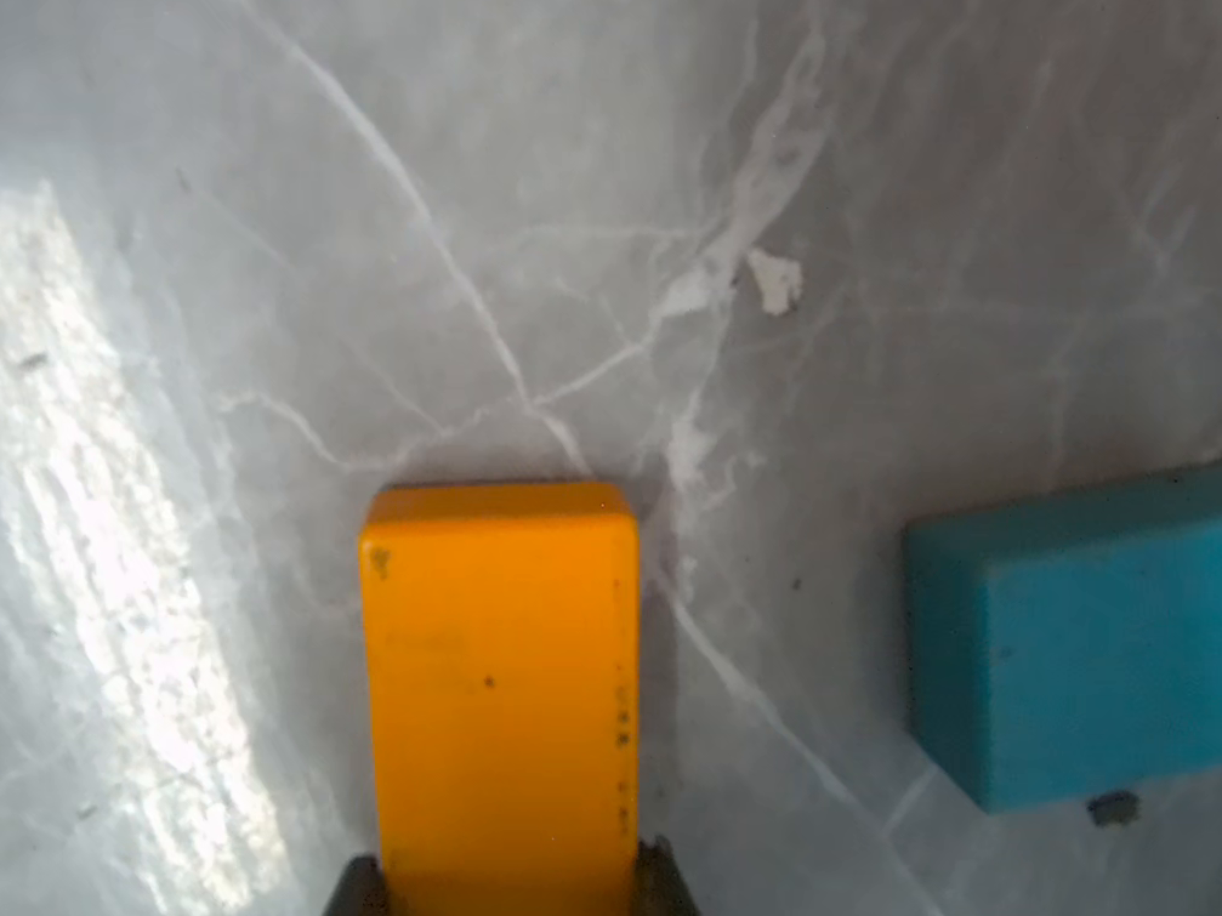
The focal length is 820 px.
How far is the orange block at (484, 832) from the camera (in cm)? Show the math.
True size ≈ 2.7 cm
Opposite edges: (380, 832), (635, 832)
Apparent size = 635 - 380 = 255 px
Distance = focal length * true size / apparent size = 820 * 2.7 / 255 = 8.7 cm
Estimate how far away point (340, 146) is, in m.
0.087
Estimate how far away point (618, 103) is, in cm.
8.8
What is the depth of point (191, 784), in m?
0.099
